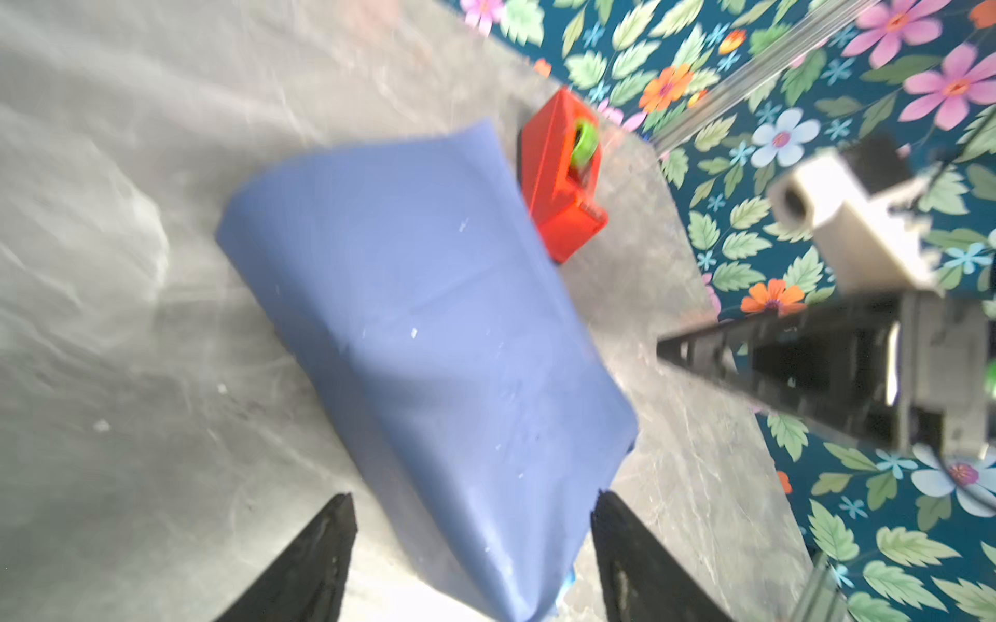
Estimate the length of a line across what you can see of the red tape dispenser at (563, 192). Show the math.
Physical size ≈ 15.8 cm
Edge pixels: (554, 96), (569, 256)
Size in the image = √((569 − 554)² + (256 − 96)²) = 161 px
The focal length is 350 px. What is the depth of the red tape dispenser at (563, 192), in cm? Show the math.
Distance = focal length × physical size ÷ size in the image = 350 × 15.8 ÷ 161 = 34.3 cm
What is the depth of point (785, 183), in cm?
20.4
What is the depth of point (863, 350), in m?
0.157
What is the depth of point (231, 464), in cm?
15.9
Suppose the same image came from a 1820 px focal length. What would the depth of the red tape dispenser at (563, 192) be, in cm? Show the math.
Distance = focal length × physical size ÷ size in the image = 1820 × 15.8 ÷ 161 = 178.6 cm
